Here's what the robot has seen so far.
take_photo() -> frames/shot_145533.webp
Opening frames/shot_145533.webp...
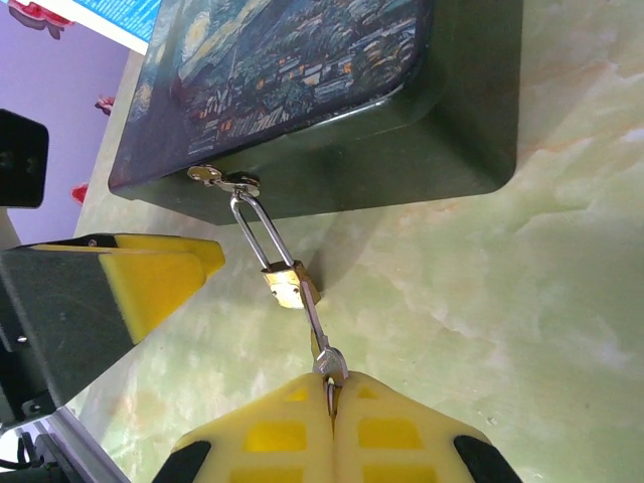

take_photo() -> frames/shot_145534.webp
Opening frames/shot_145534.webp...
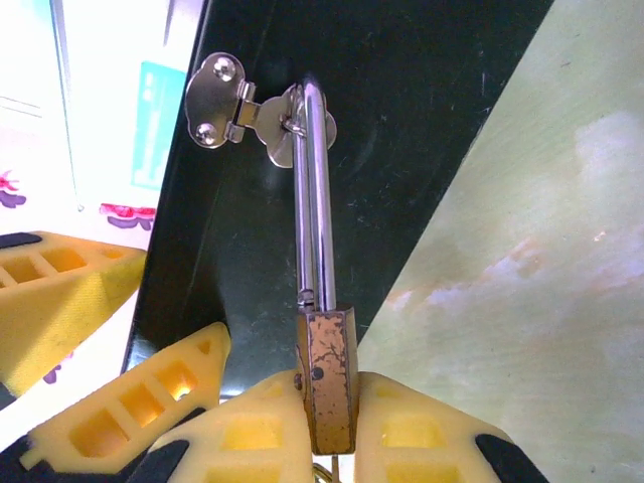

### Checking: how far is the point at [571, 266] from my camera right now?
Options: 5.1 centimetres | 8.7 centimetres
8.7 centimetres

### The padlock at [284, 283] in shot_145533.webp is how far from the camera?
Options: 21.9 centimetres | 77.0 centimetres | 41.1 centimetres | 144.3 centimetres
21.9 centimetres

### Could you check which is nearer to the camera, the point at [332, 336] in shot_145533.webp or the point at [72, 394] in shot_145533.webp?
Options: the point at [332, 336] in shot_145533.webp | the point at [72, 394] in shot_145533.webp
the point at [72, 394] in shot_145533.webp

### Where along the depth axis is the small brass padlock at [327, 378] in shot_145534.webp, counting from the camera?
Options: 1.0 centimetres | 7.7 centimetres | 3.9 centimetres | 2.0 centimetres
7.7 centimetres

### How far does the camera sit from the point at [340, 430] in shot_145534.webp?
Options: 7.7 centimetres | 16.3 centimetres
7.7 centimetres

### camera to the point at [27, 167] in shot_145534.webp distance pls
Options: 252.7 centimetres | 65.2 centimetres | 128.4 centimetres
65.2 centimetres

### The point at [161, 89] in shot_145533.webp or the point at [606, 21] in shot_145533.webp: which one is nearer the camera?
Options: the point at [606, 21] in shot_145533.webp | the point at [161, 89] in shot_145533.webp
the point at [606, 21] in shot_145533.webp

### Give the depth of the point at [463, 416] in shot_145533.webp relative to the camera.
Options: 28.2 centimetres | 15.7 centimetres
15.7 centimetres

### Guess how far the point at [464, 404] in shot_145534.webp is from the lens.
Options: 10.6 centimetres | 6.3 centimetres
10.6 centimetres

